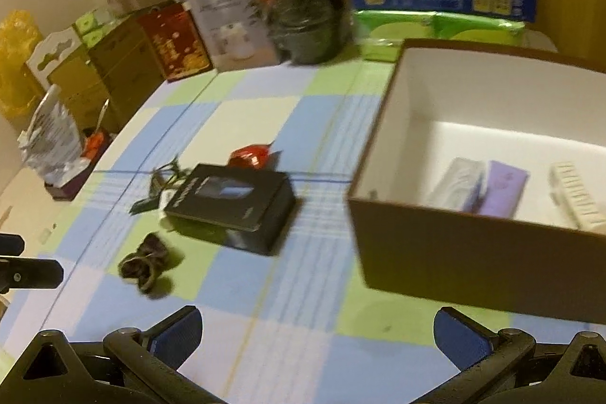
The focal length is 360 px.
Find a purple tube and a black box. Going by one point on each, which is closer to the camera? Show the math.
Purple tube: pixel (503, 189), depth ≈ 31.3 cm
Black box: pixel (231, 207), depth ≈ 34.5 cm
Compare the depths: 31.3 < 34.5
Closer: purple tube
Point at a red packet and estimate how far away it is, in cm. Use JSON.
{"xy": [250, 155], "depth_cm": 41.7}
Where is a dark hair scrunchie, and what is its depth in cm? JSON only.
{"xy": [147, 264], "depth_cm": 32.7}
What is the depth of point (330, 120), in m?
0.468
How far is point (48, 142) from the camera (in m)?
0.969
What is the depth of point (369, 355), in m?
0.269
